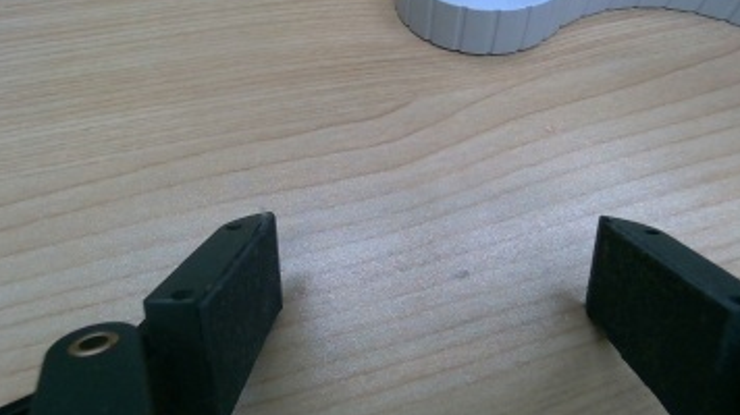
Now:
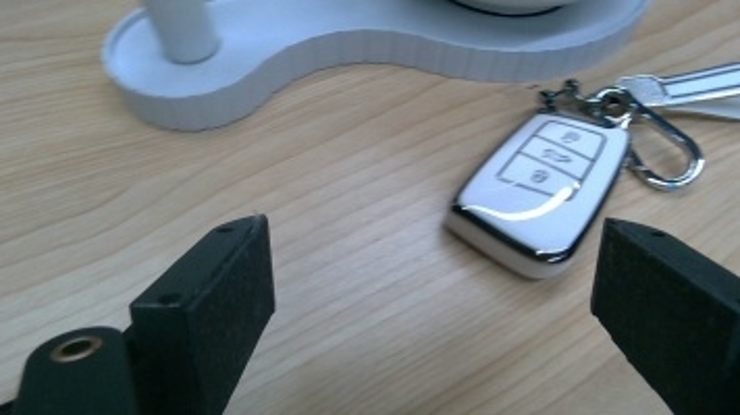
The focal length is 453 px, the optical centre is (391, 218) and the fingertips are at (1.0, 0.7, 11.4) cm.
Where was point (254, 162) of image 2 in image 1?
[544, 97]
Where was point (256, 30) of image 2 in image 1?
out of view
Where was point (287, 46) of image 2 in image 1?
out of view
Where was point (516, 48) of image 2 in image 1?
out of view
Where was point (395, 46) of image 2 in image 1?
out of view
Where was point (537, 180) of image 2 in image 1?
out of view
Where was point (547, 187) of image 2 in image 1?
out of view
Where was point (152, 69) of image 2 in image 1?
out of view
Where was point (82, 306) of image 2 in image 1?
[371, 215]
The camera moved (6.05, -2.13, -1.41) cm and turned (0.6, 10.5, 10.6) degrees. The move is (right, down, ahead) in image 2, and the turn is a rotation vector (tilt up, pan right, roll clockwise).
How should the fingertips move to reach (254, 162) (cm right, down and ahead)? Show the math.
In image 1: (544, 97)
Lens distortion: small
Corrected for the turn = (544, 97) rotated by (-0.6, -10.5, -10.6) degrees = (433, 89)
Disparity in x = 433 - 254 = 179 px
Pixels from centre = 433 - 391 = 42 px
Depth = (focal length * move right - pixels from centre * move ahead) / disparity = (453 * 6.05 - 42 * (-1.41)) / 179 = (2740.65 - (-59.22)) / 179 = 2799.87 / 179 = 15.6 cm
Right of the camera = (x - centre x) * depth / focal length = (254 - 391) * 15.6 / 453 = -4.7 cm
Down from the camera = (y - centre y) * depth / focal length = (162 - 218) * 15.6 / 453 = -1.9 cm
From the fingertips = (right, down, depth) - fingertips = (-4.7, -1.9, 15.6) - (1.0, 0.7, 11.4) = (-5.7, -2.6, 4.2) cm
Would closing now pinch that exact spot? no
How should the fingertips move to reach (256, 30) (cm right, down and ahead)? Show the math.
In image 1: out of view, so can't triangulate
Depth by eye ~ 16.9 cm
Right of the camera = (x - centre x) * depth / focal length = (256 - 391) * 16.9 / 453 = -5.0 cm
Down from the camera = (y - centre y) * depth / focal length = (30 - 218) * 16.9 / 453 = -7.0 cm
From the fingertips = (right, down, depth) - fingertips = (-5.0, -7.0, 16.9) - (1.0, 0.7, 11.4) = (-6.0, -7.7, 5.5) cm
Would closing now pinch that exact spot? no
